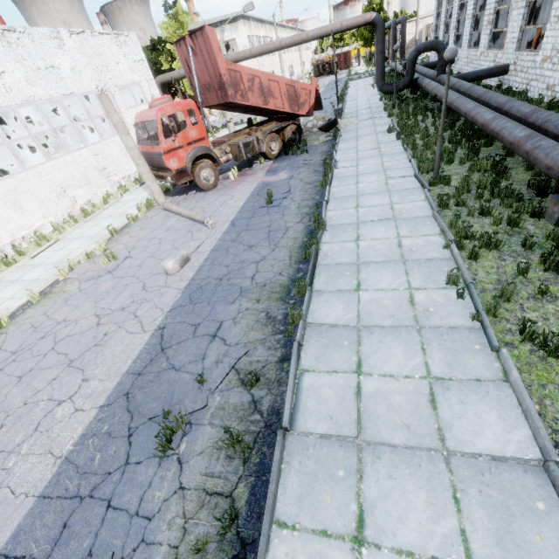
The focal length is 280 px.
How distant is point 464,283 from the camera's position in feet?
17.8

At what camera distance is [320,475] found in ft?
11.4

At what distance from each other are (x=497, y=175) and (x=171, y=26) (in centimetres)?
2781

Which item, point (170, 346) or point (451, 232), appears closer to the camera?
point (170, 346)

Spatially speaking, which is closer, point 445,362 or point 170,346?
point 445,362

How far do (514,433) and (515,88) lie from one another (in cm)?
1899

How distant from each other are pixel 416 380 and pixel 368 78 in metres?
45.9

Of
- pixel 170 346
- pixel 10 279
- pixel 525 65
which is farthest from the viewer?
pixel 525 65

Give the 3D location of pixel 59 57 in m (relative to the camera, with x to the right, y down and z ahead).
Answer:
(-11.59, -11.72, 14.74)

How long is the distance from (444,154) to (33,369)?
536 inches

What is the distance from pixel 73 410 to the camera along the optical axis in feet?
16.6

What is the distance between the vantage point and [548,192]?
7.25 m

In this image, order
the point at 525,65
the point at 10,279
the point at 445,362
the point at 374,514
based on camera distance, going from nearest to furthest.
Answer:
the point at 374,514 → the point at 445,362 → the point at 10,279 → the point at 525,65

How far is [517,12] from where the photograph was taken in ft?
50.1

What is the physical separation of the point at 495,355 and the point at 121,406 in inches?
242

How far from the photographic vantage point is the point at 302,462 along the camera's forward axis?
3.63 m

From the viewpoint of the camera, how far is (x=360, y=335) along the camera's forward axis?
4996 mm

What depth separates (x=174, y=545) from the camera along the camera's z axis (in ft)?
10.6

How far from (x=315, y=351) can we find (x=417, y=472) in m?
2.16

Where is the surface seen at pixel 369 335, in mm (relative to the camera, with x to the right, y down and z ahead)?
(1588, 999, 4957)

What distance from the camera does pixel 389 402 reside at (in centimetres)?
399

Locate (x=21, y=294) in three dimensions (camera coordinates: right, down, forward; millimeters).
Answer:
(-8477, 502, 9180)

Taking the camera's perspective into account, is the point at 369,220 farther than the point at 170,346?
Yes
